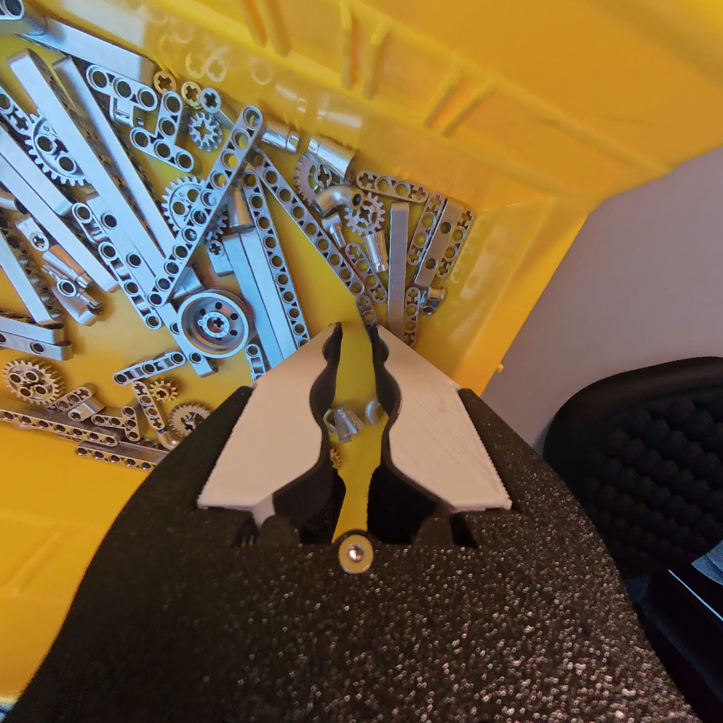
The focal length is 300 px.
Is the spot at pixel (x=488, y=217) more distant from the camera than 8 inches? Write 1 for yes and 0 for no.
0

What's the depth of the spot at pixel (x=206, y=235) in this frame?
The camera's distance to the spot at pixel (x=206, y=235) comes out to 5.1 inches.

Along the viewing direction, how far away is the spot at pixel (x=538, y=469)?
The range from the camera to the spot at pixel (x=538, y=469) is 2.8 inches.

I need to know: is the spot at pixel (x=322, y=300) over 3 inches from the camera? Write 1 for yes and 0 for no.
1

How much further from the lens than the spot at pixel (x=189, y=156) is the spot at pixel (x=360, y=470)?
The spot at pixel (x=360, y=470) is farther from the camera than the spot at pixel (x=189, y=156) by 2.7 inches.

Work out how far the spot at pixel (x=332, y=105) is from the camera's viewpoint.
As far as I can tell, the spot at pixel (x=332, y=105) is 3.6 inches from the camera.

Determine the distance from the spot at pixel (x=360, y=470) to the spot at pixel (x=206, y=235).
In the real scene, the spot at pixel (x=360, y=470) and the spot at pixel (x=206, y=235) are separated by 5.9 inches, point to point.

